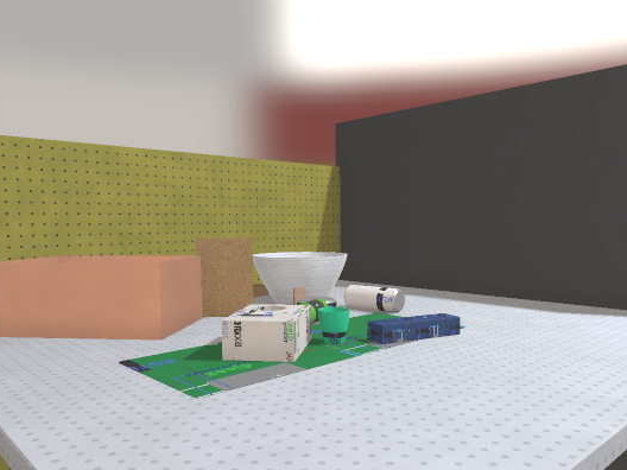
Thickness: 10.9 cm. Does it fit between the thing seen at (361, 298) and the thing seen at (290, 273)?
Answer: Nope
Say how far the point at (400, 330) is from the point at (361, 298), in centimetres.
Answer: 31.6 cm
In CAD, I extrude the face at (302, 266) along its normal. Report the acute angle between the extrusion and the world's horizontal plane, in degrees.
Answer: 19 degrees
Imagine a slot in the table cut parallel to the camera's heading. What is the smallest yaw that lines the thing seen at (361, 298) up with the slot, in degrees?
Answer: 51 degrees
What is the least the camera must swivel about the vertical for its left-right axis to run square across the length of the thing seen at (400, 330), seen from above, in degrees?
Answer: 65 degrees
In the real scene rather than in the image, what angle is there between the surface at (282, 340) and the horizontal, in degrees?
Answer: 90 degrees
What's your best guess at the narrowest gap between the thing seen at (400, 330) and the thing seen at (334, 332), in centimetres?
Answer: 3.8 cm
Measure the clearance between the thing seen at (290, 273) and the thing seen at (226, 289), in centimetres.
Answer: 7.7 cm
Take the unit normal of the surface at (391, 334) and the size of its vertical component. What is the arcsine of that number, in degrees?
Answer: 0 degrees
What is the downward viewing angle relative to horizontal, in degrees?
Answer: 1 degree
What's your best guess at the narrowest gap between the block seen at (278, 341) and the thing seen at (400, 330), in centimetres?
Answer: 9.6 cm
